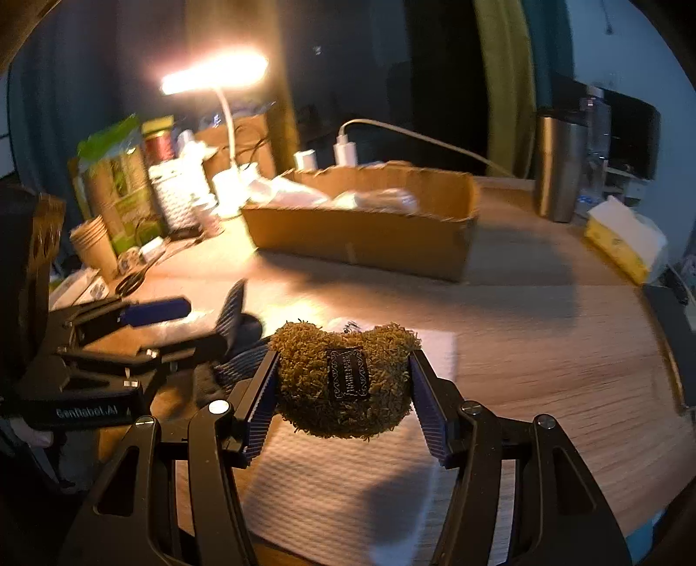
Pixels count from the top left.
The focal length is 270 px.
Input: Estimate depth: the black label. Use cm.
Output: 10.0
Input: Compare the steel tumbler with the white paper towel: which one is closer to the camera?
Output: white paper towel
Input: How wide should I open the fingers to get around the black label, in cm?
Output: 1.6
